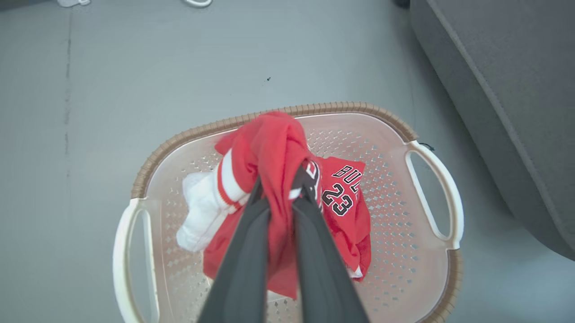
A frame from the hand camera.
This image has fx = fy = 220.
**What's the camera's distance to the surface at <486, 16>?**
28.9 cm

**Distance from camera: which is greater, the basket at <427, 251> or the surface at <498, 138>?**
The surface at <498, 138>

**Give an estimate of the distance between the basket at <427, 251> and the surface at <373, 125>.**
14.8 cm

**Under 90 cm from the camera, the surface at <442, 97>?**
Yep

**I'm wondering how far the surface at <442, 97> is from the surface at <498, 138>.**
16.4 cm

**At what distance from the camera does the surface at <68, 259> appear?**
29.6 cm

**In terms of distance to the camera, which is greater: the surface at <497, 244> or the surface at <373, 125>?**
The surface at <497, 244>

